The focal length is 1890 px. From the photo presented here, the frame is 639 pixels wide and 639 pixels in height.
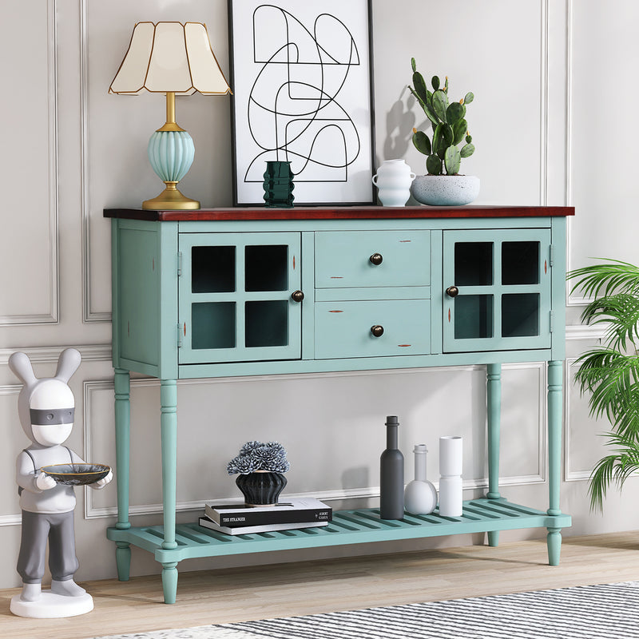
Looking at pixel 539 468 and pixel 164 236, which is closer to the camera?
pixel 164 236

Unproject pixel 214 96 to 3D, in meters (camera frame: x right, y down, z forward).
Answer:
(-0.33, -0.71, 6.02)

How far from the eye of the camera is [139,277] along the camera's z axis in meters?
5.49

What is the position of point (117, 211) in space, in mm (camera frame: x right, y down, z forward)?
(-604, -323, 5646)

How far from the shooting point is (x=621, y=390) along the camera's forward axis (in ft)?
21.0

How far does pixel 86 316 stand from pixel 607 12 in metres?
2.29

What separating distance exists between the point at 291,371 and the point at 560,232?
1.03 metres

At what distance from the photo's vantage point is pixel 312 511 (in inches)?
227

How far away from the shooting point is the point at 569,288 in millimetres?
6877

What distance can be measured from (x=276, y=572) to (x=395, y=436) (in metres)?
0.58

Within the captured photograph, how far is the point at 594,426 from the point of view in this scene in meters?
6.98

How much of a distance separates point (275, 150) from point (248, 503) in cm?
114

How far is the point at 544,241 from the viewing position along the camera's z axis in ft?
19.2

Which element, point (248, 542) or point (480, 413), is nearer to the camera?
point (248, 542)

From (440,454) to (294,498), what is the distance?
20.2 inches

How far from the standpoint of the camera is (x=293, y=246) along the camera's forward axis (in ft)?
17.6

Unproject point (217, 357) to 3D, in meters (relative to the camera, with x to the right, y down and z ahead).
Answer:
(-0.28, 0.11, 5.27)

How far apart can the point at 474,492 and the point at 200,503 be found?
1.09 m

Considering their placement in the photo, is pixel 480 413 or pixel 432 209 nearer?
pixel 432 209

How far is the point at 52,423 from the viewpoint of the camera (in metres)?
5.24

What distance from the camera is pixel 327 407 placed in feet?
20.8
